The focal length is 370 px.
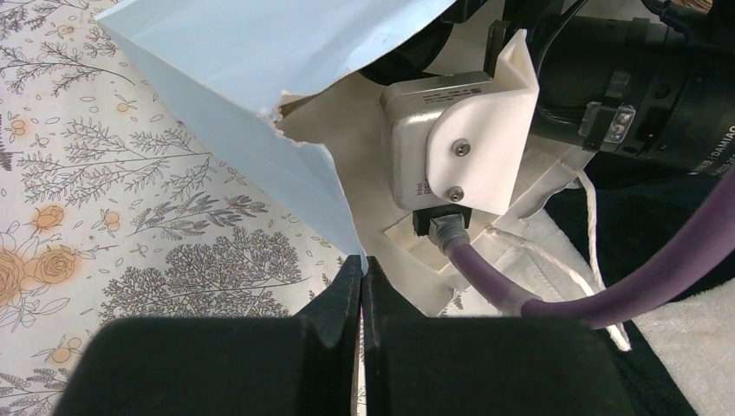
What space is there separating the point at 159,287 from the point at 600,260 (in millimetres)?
339

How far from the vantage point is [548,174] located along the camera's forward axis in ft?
0.774

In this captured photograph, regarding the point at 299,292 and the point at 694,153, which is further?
the point at 299,292

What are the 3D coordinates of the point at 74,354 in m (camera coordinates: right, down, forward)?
(-0.220, 0.107, 0.276)

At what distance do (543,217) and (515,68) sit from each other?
215 millimetres

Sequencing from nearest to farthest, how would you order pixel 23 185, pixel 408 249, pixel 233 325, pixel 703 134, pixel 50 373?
1. pixel 233 325
2. pixel 703 134
3. pixel 408 249
4. pixel 50 373
5. pixel 23 185

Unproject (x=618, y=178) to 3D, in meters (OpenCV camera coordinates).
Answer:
(0.231, -0.032, 0.343)

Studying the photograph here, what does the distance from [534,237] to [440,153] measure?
223 millimetres

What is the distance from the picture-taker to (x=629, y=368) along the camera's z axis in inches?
10.05

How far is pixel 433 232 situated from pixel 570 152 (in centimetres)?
14.3

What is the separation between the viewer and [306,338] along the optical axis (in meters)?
0.038

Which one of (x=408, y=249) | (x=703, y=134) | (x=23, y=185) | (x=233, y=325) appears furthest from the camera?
(x=23, y=185)

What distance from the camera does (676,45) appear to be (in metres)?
0.143

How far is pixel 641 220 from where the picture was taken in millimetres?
268

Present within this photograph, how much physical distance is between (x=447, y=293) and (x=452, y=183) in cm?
9.1

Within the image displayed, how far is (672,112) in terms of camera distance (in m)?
0.146

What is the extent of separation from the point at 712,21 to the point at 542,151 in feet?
0.359

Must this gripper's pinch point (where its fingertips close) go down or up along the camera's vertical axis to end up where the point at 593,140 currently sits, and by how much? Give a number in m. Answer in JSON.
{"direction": "up", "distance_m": 0.051}

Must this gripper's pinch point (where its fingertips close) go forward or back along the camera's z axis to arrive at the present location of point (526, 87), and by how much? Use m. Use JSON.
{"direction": "back", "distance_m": 0.031}

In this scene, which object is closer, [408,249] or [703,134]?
[703,134]

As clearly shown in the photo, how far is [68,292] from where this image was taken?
0.284 meters

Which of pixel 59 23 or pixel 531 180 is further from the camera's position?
pixel 59 23

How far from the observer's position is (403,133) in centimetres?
11.9

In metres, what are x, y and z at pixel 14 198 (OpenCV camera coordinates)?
(-0.281, -0.010, 0.292)

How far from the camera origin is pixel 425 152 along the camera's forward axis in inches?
4.86

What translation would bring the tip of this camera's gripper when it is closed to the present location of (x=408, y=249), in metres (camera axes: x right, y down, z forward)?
(0.026, 0.003, 0.074)

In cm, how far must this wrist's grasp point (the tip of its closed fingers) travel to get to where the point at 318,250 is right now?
18.0
